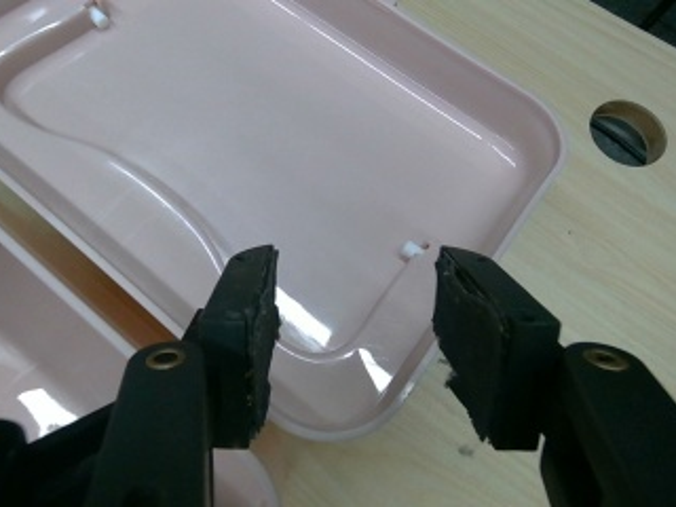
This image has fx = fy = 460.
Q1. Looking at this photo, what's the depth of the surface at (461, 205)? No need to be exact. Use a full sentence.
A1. The distance from the camera to the surface at (461, 205) comes out to 7 inches.

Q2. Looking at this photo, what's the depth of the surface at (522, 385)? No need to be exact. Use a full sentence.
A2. Relative to the camera, the surface at (522, 385) sits at a depth of 3 inches.

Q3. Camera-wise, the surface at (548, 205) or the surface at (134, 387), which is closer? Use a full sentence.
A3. Of the surface at (548, 205) and the surface at (134, 387), the one in front from the camera's view is the surface at (134, 387).

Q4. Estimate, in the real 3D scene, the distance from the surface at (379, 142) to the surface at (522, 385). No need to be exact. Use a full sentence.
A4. Between the surface at (379, 142) and the surface at (522, 385), the distance is 5 inches.

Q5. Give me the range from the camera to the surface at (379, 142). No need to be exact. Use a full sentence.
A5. The image puts the surface at (379, 142) at a depth of 8 inches.

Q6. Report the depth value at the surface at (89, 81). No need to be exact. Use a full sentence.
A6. The distance from the camera to the surface at (89, 81) comes out to 7 inches.

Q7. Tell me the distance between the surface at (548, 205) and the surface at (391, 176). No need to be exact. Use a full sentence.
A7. The 3D distance between the surface at (548, 205) and the surface at (391, 176) comes to 6 inches.

